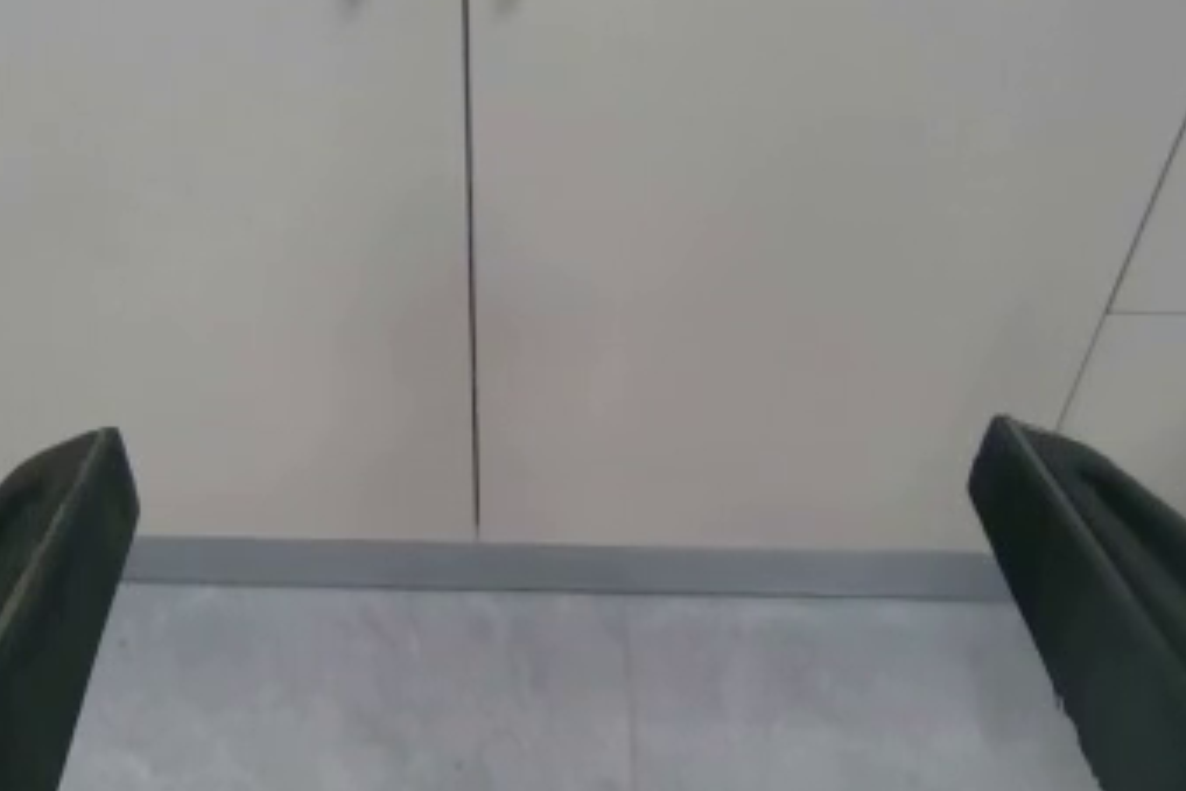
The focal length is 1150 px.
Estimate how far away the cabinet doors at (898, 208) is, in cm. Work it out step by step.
Real span ≈ 41.8 cm
Edge pixels: (477, 208), (1145, 208)
Apparent span = 1145 - 477 = 668 px
Distance = focal length · real span / apparent span = 1150 · 41.8 / 668 = 72.0 cm
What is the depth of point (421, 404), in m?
0.84
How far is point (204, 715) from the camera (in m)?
0.95
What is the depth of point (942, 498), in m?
0.89
